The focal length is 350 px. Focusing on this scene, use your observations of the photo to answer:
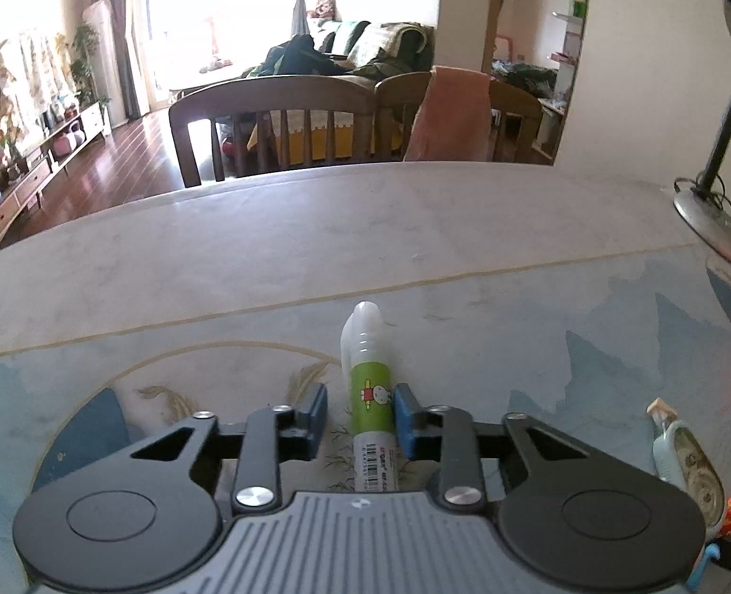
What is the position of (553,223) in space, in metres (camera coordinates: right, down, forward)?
(0.176, -0.070, 0.295)

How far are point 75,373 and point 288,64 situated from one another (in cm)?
186.1

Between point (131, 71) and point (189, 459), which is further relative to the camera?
point (131, 71)

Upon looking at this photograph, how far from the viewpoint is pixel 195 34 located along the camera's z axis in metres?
2.951

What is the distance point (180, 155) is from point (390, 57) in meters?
1.270

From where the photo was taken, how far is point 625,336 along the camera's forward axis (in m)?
0.201

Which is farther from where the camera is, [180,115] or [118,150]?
[118,150]

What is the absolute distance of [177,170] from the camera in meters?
2.200

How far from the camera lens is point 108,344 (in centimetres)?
18.2

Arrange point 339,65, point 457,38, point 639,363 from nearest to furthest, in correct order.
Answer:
point 639,363 → point 457,38 → point 339,65

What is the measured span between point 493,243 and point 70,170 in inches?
152.60

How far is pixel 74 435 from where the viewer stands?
0.447 feet

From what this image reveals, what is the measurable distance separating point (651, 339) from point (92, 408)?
14.75 inches

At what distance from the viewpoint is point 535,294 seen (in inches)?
8.91

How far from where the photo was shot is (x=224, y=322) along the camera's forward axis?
200mm

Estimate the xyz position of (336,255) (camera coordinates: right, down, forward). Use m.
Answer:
(-0.020, -0.029, 0.245)

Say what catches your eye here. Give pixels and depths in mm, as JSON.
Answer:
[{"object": "green-labelled white plastic tube", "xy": [368, 394], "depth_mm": 143}]

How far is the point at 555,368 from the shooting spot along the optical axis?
0.602ft
